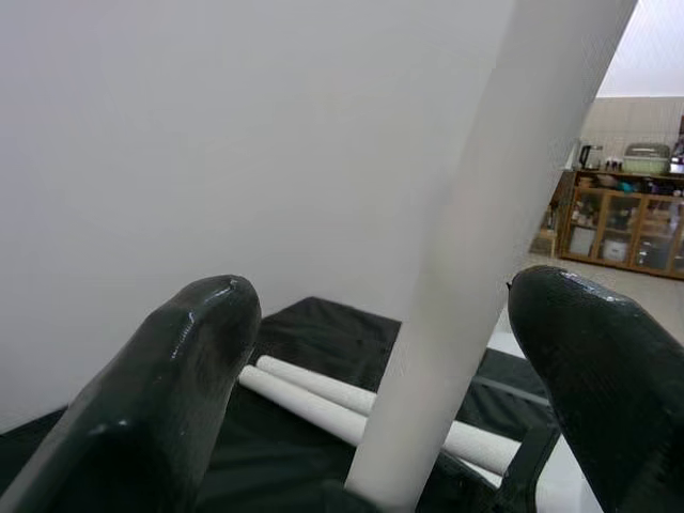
Next: depth of the surface at 246,342 minus depth of the surface at 603,491. Reply in plain English.
Answer: Roughly 2.4 centimetres.
